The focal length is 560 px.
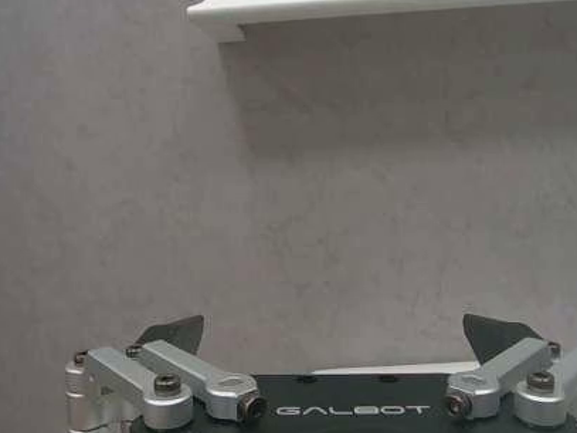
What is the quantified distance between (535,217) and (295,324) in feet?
0.926

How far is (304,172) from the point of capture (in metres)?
0.589

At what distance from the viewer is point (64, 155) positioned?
0.604 meters

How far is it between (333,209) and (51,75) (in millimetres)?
333

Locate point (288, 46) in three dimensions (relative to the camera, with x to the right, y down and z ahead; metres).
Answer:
(0.001, -0.177, 0.569)

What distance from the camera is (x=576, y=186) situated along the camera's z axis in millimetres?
573

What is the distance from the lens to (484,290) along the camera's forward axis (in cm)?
59.7

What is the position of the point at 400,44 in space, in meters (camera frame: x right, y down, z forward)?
(0.116, -0.177, 0.561)

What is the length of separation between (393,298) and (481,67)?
0.261 m

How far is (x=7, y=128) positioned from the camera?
1.982 ft

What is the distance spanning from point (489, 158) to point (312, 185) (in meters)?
0.188

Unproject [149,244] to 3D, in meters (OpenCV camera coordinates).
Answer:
(-0.151, 0.030, 0.613)

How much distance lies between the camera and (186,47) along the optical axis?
57.7cm

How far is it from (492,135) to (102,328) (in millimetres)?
475

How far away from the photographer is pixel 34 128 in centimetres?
60.2

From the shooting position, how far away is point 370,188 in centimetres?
58.7

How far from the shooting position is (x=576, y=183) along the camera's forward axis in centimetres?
57.3

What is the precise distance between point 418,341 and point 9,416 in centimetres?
47.8
